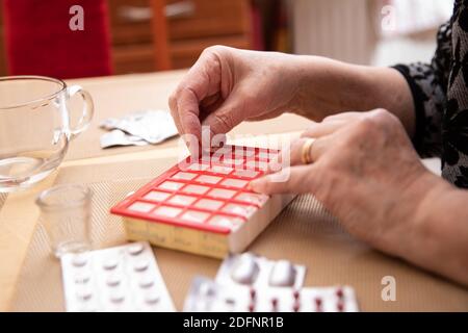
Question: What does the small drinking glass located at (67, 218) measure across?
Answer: Around 43 millimetres across.

